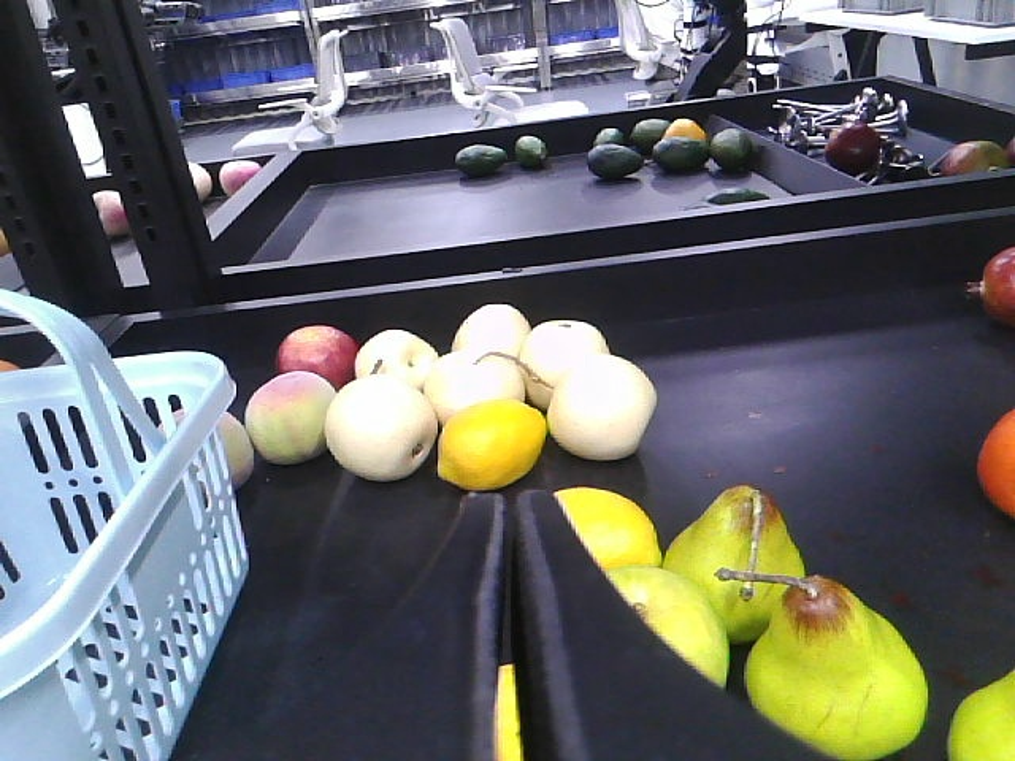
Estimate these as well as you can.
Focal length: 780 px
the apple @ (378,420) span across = 8 cm
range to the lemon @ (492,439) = 57 cm
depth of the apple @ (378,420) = 59 cm
